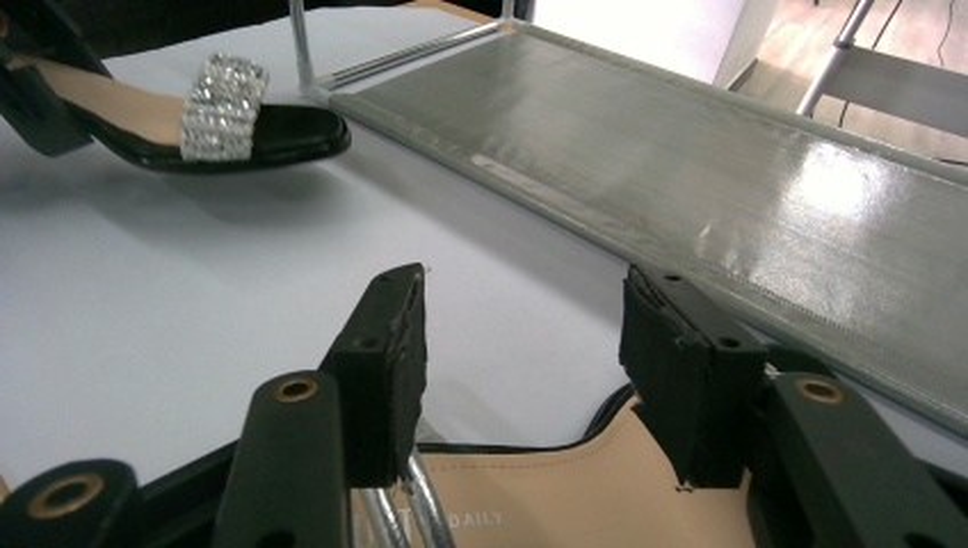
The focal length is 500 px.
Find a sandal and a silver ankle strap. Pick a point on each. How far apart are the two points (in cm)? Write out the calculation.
Sandal: at (211, 133), depth: about 24.4 cm
Silver ankle strap: at (222, 103), depth: about 24.5 cm
Gap in the image plane: about 1.6 cm
Depth gap = 24.5 - 24.4 = 0.1 cm
Total distance = sqrt(gap in the image plane^2 + depth gap^2) = sqrt(1.6^2 + 0.1^2) = 1.6 cm
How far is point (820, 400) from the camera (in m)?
0.063
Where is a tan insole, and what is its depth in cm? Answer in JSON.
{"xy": [585, 496], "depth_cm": 15.8}
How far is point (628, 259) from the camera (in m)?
0.279
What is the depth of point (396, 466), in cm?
7.5
